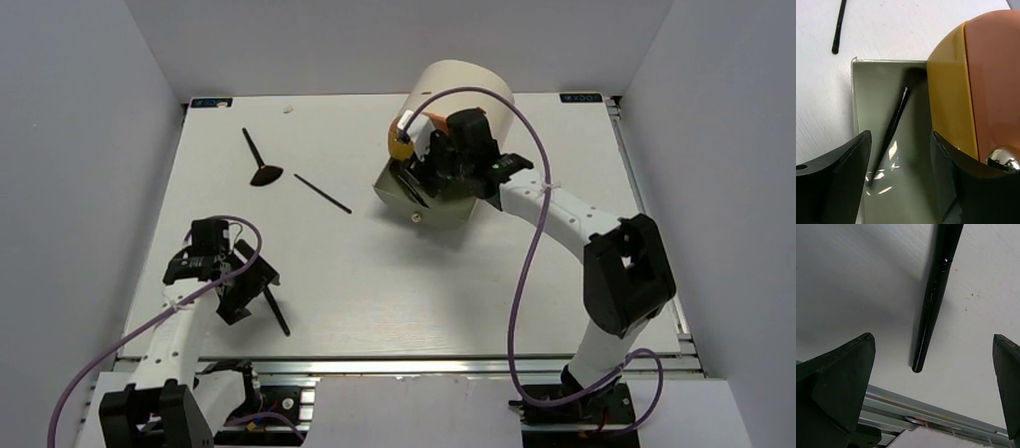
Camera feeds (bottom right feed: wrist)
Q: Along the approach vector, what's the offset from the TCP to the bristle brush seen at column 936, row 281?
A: 1.8 in.
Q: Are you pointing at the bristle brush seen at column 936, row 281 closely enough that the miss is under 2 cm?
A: Yes.
